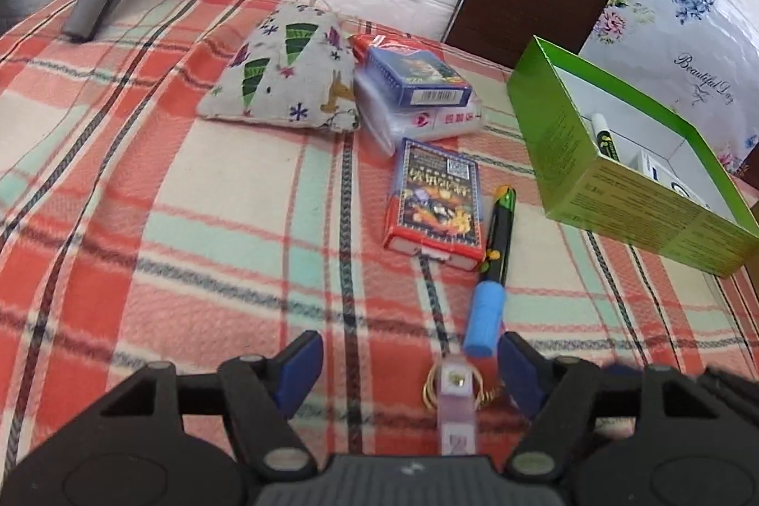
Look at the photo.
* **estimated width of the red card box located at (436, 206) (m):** 0.058
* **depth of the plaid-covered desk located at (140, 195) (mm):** 196
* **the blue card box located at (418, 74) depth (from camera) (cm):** 27.6
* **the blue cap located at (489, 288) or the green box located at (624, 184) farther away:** green box
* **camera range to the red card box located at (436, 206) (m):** 0.252
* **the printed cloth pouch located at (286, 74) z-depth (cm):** 24.5
